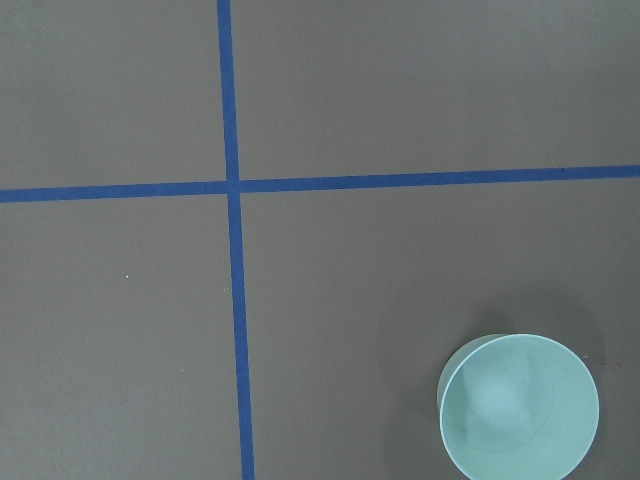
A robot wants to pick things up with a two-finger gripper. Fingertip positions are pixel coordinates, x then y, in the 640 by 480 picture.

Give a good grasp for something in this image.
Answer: [[445, 337], [471, 365]]

